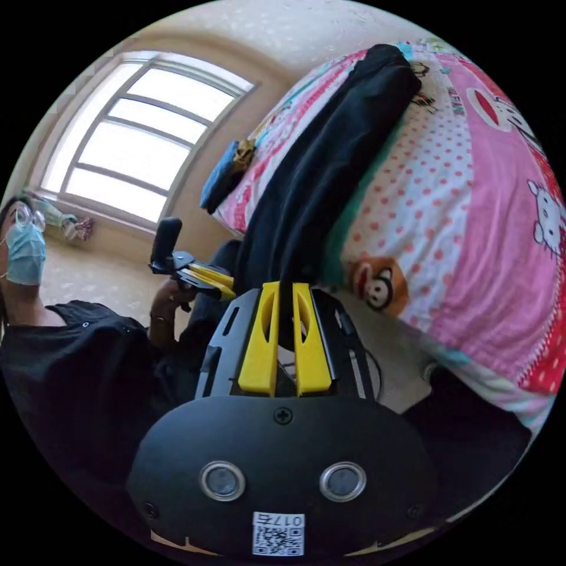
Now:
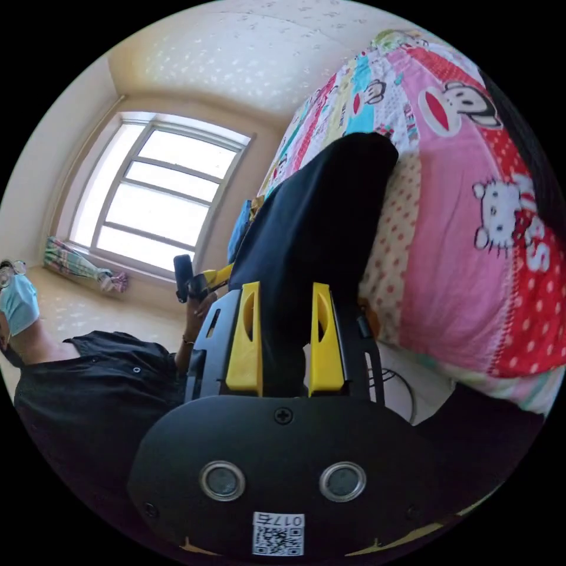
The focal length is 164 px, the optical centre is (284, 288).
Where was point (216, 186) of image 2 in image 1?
[203, 127]
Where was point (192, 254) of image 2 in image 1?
[164, 199]
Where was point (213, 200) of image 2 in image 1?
[197, 141]
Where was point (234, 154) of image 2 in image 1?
[232, 98]
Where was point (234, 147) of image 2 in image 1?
[234, 91]
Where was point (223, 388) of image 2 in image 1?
on the gripper
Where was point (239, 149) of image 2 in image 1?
[238, 94]
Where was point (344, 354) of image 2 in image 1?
on the gripper
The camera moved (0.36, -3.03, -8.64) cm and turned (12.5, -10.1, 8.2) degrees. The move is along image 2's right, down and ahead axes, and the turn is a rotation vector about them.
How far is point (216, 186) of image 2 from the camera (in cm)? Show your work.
Match in image 1: (203, 127)
Lens distortion: too large to triangulate
Estimated depth ~ 157.6 cm
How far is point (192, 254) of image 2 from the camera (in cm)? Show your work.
Match in image 1: (164, 199)
Lens distortion: too large to triangulate
Estimated depth ~ 163.5 cm
